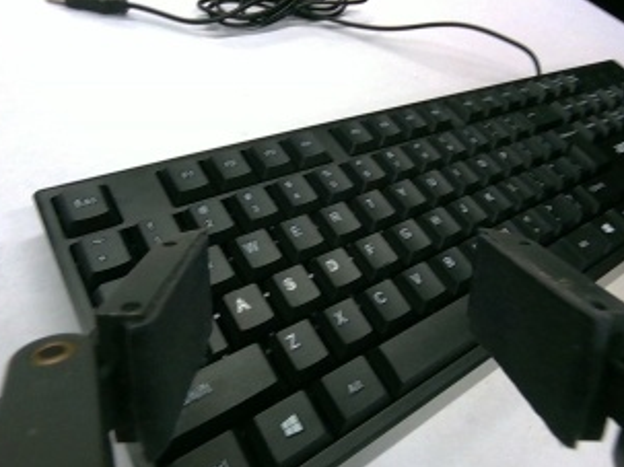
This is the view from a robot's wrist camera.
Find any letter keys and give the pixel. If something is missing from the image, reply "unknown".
x=338, y=260
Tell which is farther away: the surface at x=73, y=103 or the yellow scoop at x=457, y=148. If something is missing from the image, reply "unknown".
unknown
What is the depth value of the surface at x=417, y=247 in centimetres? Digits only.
18.1
